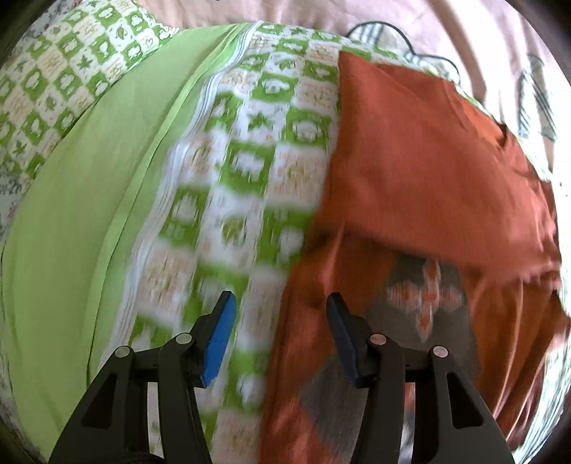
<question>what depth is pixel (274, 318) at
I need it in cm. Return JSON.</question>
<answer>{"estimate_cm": 13.0}</answer>
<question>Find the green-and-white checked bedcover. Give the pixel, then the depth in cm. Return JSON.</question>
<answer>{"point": [250, 161], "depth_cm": 15.7}</answer>
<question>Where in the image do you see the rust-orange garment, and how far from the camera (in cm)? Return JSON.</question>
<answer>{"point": [428, 171], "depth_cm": 14.6}</answer>
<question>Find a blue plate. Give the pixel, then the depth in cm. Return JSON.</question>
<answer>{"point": null, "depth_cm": null}</answer>
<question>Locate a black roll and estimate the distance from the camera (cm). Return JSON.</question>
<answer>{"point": null, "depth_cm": null}</answer>
